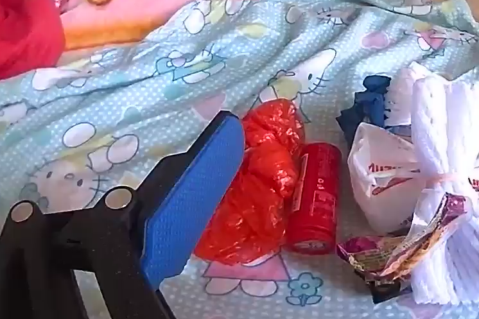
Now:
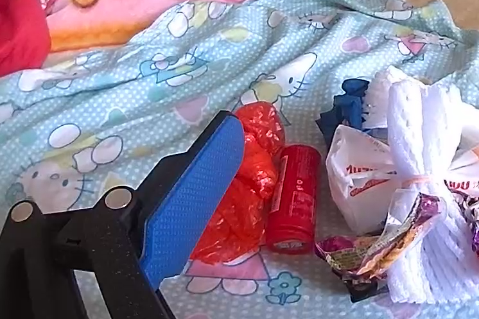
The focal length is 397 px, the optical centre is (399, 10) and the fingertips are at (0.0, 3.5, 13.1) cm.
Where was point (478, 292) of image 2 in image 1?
out of view
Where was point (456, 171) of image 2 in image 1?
out of view
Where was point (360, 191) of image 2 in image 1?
[383, 190]
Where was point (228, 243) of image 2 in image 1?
[248, 243]
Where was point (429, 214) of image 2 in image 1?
[455, 213]
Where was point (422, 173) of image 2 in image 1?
[446, 172]
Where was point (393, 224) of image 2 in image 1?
[418, 225]
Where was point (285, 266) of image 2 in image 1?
[306, 267]
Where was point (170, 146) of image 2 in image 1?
[185, 145]
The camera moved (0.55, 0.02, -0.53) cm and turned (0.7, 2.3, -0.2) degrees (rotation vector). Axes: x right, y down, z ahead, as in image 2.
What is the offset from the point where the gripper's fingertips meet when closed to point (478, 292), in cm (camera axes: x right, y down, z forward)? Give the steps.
In image 1: out of view, so can't triangulate
Depth by eye ≈ 18.4 cm
Right of the camera ≈ 4.6 cm
Down from the camera ≈ 16.4 cm
Offset = (right, down, depth) − fingertips = (4.6, 16.4, 18.4) − (0.0, 3.5, 13.1) = (4.6, 12.9, 5.3) cm
Would closing now pinch that exact spot? no
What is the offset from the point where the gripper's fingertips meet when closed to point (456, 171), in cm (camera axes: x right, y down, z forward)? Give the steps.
In image 1: out of view, so can't triangulate
Depth by eye ≈ 27.0 cm
Right of the camera ≈ 4.1 cm
Down from the camera ≈ 11.8 cm
Offset = (right, down, depth) − fingertips = (4.1, 11.8, 27.0) − (0.0, 3.5, 13.1) = (4.1, 8.3, 13.9) cm
Would closing now pinch that exact spot? no
